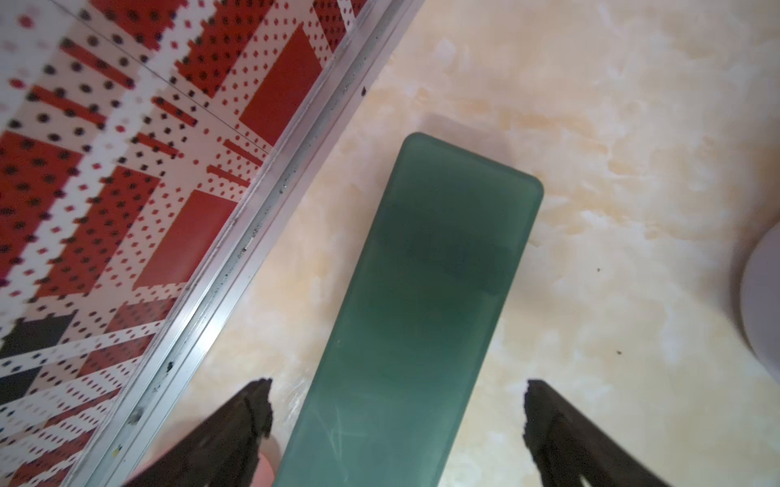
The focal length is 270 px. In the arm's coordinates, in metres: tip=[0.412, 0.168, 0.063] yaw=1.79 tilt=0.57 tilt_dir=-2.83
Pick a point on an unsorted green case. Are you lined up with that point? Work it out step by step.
Unsorted green case: pixel (386, 403)
Spot straight below the gripper: (398, 368)
Gap right in the picture ≈ -0.005 m
Gap up in the picture ≈ -0.014 m
Picture right, in the arm's axes = (cos(yaw), sin(yaw)) = (cos(1.79), sin(1.79)) = (-0.217, 0.976)
Picture up, in the arm's axes = (-sin(yaw), cos(yaw)) = (-0.976, -0.217)
Move = gap right · picture right + gap up · picture up = -0.005 · (-0.217, 0.976) + (-0.014) · (-0.976, -0.217) = (0.015, -0.002) m
Target = tip + move = (0.412, 0.168) + (0.015, -0.002) = (0.427, 0.166) m
Length of the move = √(0.015² + (-0.002)²) = 0.015 m
Lined up (within 0.02 m)? 0.015 < 0.02, so yes
